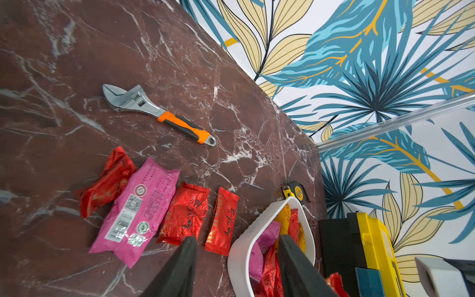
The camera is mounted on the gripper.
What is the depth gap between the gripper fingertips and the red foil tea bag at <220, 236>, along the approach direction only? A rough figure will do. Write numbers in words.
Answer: Fourteen centimetres
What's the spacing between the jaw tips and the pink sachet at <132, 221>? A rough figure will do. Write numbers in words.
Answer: Seventeen centimetres
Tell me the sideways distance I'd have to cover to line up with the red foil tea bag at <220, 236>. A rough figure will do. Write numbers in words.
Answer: Three centimetres left
